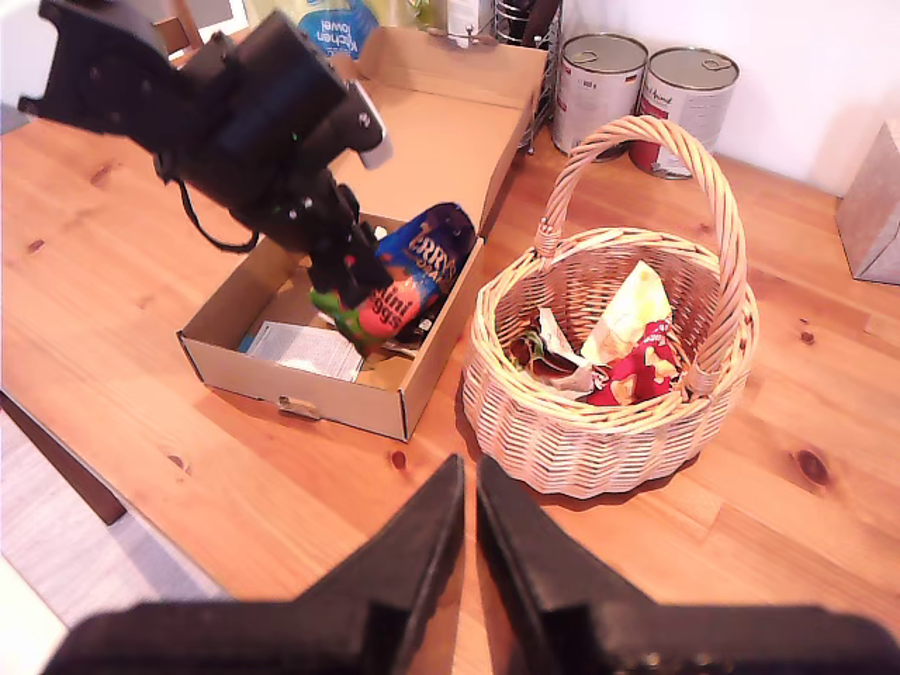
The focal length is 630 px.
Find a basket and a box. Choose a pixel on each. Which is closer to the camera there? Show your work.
Basket: at (573, 449), depth ≈ 42.7 cm
Box: at (454, 106), depth ≈ 72.6 cm
Compare the depths: 42.7 < 72.6
Answer: basket
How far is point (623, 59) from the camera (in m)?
0.729
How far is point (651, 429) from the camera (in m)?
0.405
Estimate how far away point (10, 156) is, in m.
0.802
